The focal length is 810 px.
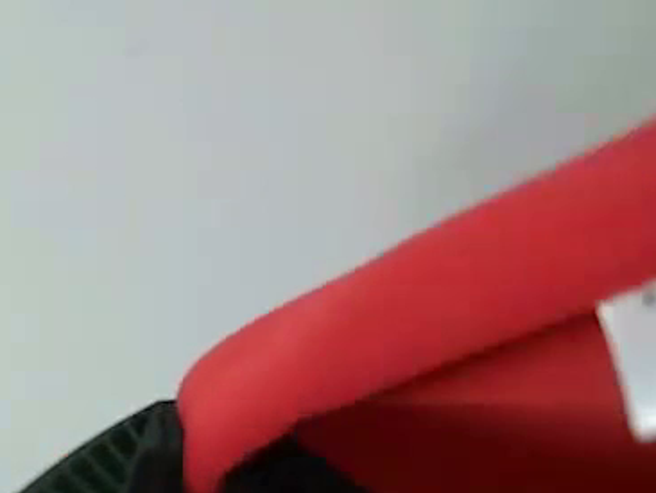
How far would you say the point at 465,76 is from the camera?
0.492 metres

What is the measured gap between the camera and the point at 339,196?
1.639 feet

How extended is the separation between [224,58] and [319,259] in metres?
0.140

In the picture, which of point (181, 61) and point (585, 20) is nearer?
point (181, 61)

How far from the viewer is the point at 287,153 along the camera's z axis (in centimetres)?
47.8

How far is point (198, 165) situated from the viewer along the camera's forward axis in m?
0.465

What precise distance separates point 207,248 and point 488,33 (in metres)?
0.205

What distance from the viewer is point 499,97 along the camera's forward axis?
50.6cm

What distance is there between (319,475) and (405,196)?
0.408 m

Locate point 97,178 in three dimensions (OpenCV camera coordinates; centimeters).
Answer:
(-13.0, -3.9, 45.0)

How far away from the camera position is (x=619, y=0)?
0.501 metres

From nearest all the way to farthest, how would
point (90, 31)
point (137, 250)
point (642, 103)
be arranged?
point (90, 31) → point (137, 250) → point (642, 103)

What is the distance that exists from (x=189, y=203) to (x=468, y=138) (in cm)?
17.5

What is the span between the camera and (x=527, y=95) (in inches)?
20.15

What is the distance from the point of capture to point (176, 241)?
479mm

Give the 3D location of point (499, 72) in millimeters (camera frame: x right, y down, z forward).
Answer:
(100, -102, 499)

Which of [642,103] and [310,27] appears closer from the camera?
[310,27]

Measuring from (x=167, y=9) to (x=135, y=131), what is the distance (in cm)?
6.7

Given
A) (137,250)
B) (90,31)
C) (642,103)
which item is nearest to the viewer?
(90,31)

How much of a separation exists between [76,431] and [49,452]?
2.4 cm

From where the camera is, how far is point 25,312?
0.469 m

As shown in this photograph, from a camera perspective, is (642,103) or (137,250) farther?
(642,103)

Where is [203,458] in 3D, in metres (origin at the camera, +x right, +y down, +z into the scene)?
(-0.019, 0.032, 0.119)
